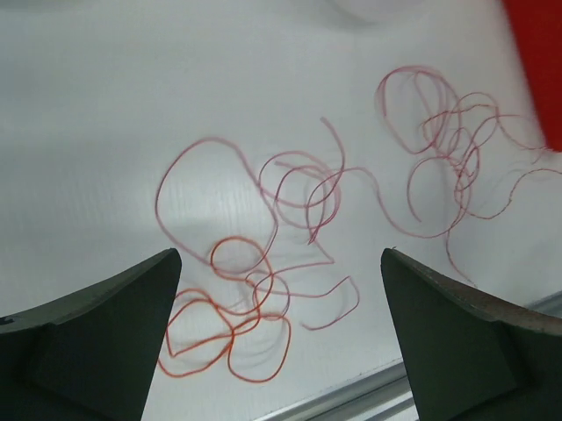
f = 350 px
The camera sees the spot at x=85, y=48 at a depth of 10 inches.
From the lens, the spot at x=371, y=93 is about 14 inches away.
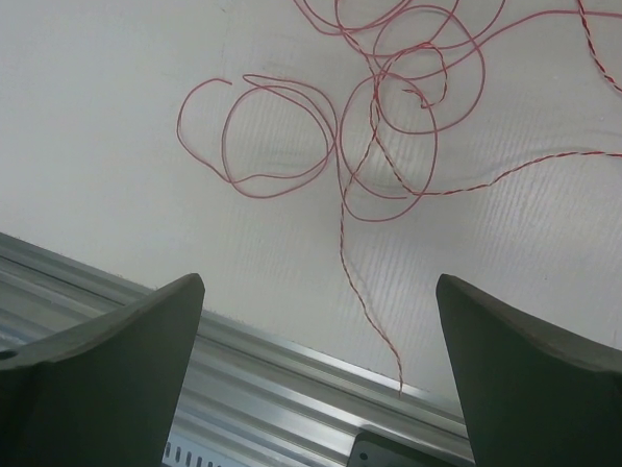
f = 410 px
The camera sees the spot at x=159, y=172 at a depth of 13 inches.
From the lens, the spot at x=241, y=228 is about 12 inches away.
